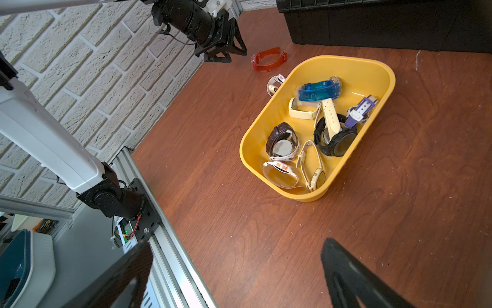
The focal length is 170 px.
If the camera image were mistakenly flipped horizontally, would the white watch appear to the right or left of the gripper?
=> left
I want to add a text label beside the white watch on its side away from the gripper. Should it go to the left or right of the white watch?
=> right
